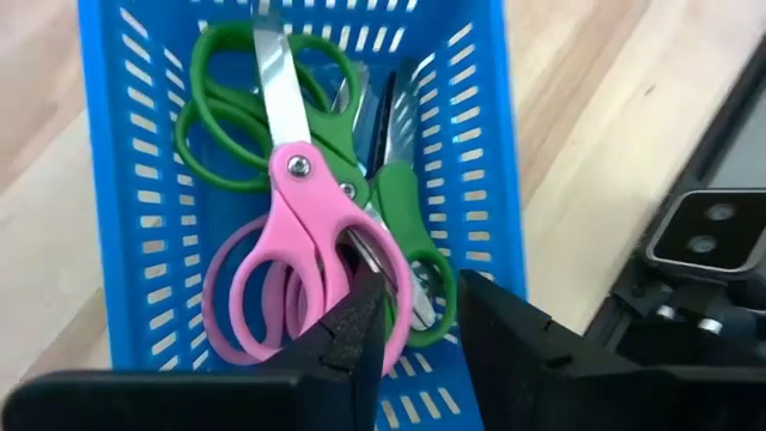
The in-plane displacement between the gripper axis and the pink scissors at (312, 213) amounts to 3 centimeters left and 2 centimeters up.
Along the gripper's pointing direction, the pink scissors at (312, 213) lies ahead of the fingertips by 2 centimeters.
